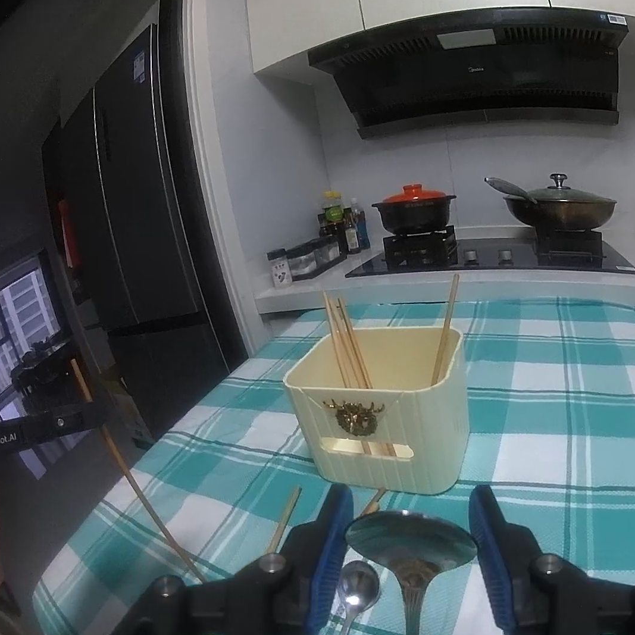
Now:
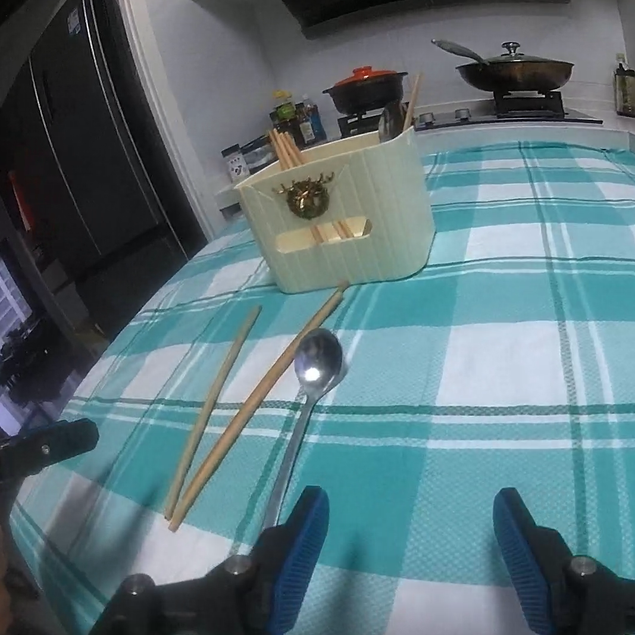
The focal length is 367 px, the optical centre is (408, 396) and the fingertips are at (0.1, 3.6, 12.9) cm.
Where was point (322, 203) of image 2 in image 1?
[370, 426]
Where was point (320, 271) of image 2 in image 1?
[360, 473]
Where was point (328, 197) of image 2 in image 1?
[376, 423]
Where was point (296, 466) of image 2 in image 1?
out of view
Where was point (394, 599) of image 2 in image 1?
out of view
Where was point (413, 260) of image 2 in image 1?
[447, 480]
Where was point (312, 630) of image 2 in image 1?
out of view
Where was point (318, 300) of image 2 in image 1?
[356, 500]
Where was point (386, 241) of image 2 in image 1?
[424, 467]
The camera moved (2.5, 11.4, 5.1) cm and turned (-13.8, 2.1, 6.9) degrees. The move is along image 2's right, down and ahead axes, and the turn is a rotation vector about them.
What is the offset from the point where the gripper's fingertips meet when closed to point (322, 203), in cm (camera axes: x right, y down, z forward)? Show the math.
In image 1: (370, 426)
Lens distortion: too large to triangulate
Depth by eye ≈ 26.6 cm
Right of the camera ≈ -7.1 cm
Down from the camera ≈ -15.9 cm
From the fingertips = (right, down, depth) − fingertips = (-7.1, -15.9, 26.6) − (0.1, 3.6, 12.9) = (-7.2, -19.5, 13.7) cm
Would the fingertips close on that exact spot? no
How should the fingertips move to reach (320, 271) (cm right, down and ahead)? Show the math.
In image 1: (360, 473)
Lens distortion: too large to triangulate
Depth by eye ≈ 32.4 cm
Right of the camera ≈ -8.3 cm
Down from the camera ≈ -11.8 cm
From the fingertips = (right, down, depth) − fingertips = (-8.3, -11.8, 32.4) − (0.1, 3.6, 12.9) = (-8.4, -15.4, 19.5) cm
Would the fingertips close on that exact spot? no
